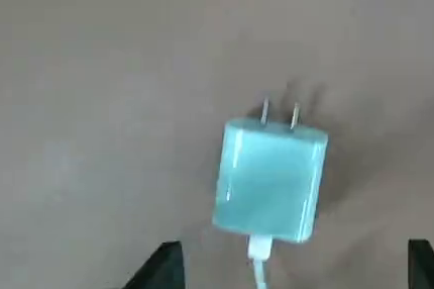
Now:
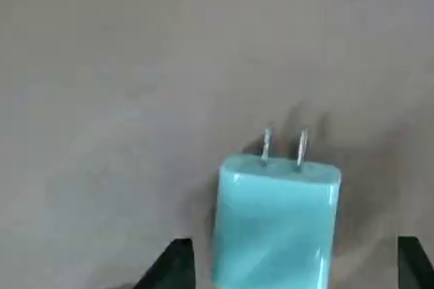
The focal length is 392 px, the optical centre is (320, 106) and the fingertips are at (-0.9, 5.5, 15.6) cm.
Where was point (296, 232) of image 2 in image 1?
[287, 180]
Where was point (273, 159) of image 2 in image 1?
[270, 122]
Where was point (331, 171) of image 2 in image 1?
[320, 134]
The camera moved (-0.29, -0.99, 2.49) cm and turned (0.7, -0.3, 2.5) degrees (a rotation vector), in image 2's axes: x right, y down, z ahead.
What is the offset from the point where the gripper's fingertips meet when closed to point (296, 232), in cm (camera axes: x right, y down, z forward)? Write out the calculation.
In image 1: (287, 180)
Lens distortion: small
Without the rotation = (287, 180) rotated by (-0.7, 0.3, -2.5) degrees = (292, 186)
Shift in y = 186 - 232 = -46 px
Pixels from centre = 186 - 106 = 80 px
Depth = (focal length * move down - pixels from centre * move ahead) / shift = (392 * (-0.99) - 80 * 2.49) / (-46) = (-388.08 - 199.2) / (-46) = -587.28 / (-46) = 12.8 cm
Right of the camera = (x - centre x) * depth / focal length = (296 - 320) * 12.8 / 392 = -0.8 cm
Down from the camera = (y - centre y) * depth / focal length = (232 - 106) * 12.8 / 392 = 4.1 cm
From the fingertips = (right, down, depth) - fingertips = (-0.8, 4.1, 12.8) - (-0.9, 5.5, 15.6) = (0.1, -1.4, -2.8) cm
Is that point where the fingertips would close? maybe
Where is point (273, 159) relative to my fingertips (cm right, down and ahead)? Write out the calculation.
In image 1: (270, 122)
Lens distortion: small
Without the rotation = (270, 122) rotated by (-0.7, 0.3, -2.5) degrees = (273, 129)
Shift in y = 129 - 159 = -30 px
Pixels from centre = 129 - 106 = 23 px
Depth = (focal length * move down - pixels from centre * move ahead) / shift = (392 * (-0.99) - 23 * 2.49) / (-30) = (-388.08 - 57.27) / (-30) = -445.35 / (-30) = 14.8 cm
Right of the camera = (x - centre x) * depth / focal length = (273 - 320) * 14.8 / 392 = -1.8 cm
Down from the camera = (y - centre y) * depth / focal length = (159 - 106) * 14.8 / 392 = 2.0 cm
From the fingertips = (right, down, depth) - fingertips = (-1.8, 2.0, 14.8) - (-0.9, 5.5, 15.6) = (-0.9, -3.5, -0.8) cm
Is that point where the fingertips would close? no
